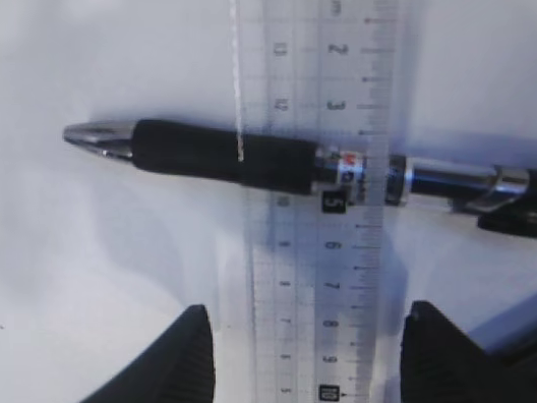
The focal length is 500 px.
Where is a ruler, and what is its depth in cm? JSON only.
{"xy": [314, 48], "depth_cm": 10.2}
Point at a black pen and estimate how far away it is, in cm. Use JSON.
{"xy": [536, 204], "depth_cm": 10.3}
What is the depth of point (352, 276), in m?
0.117
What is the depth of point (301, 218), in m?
0.112
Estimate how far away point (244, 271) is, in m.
0.124
